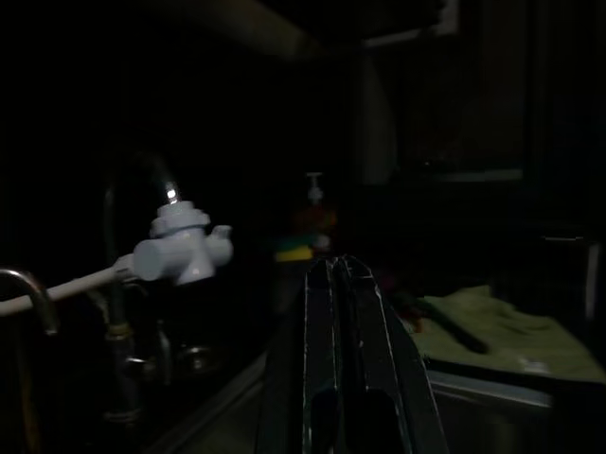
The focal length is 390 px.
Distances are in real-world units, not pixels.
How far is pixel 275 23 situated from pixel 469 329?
0.651 meters

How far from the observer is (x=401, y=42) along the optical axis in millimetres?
762

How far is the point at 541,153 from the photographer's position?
29.29 inches

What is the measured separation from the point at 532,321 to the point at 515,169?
12.64 inches

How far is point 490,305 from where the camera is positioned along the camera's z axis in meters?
0.685

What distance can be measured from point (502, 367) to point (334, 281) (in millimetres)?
527

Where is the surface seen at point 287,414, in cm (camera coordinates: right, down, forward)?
(-0.3, 3.2, 6.4)

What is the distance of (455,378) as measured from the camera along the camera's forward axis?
53.5cm

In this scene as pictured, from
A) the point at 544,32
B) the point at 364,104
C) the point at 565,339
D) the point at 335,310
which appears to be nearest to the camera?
the point at 335,310

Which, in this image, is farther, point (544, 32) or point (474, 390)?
point (544, 32)

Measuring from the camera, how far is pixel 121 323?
1.399 feet

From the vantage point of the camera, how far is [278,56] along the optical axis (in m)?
0.772

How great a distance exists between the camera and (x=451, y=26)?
0.705 metres

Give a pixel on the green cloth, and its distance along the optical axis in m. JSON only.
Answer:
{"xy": [492, 331], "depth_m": 0.616}

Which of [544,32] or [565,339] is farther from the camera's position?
[544,32]

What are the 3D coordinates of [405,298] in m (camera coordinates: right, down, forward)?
(0.193, 0.139, 0.729)

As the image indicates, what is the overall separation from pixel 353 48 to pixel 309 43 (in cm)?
9.3

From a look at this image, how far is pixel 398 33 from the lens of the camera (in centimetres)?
75.9
